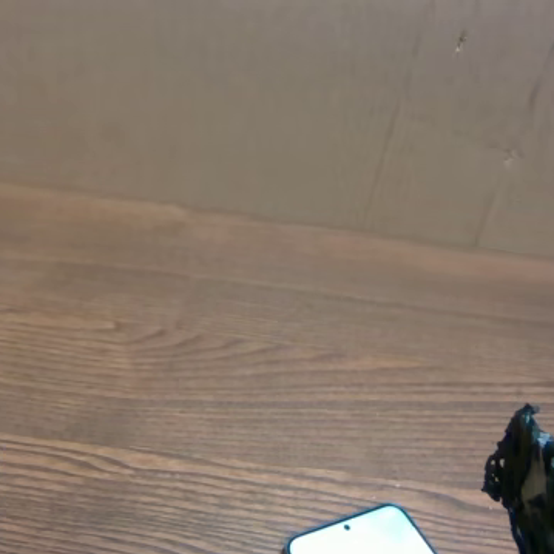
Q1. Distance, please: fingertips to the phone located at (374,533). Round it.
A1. 0.21 meters

